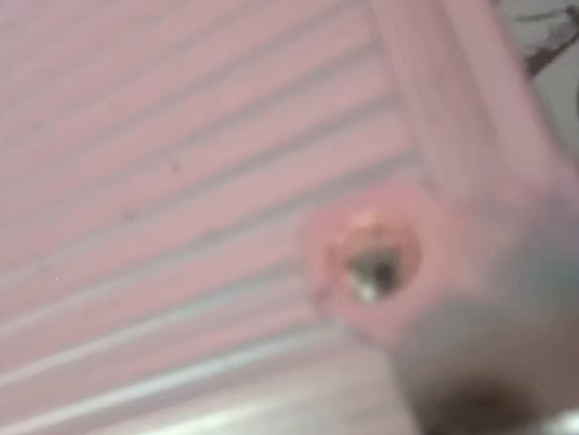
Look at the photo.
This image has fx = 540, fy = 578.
Tell me how far into the scene the surface at (60, 105) sits, measured from the camera. I need it in metres. Round it. Format: JSON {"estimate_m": 0.06}
Next, the distance between the surface at (109, 138) and the surface at (149, 56). I need it in metres. Round it. Format: JSON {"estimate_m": 0.01}
distance from the surface at (63, 76) to the surface at (99, 155)? I need it in metres. Round it. Format: JSON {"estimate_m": 0.01}
Estimate depth: the surface at (109, 138). I need it in metres. Round it. Format: JSON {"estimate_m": 0.06}
The surface at (61, 45) is how far from the camera? I need it in metres. Round it. Format: JSON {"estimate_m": 0.06}
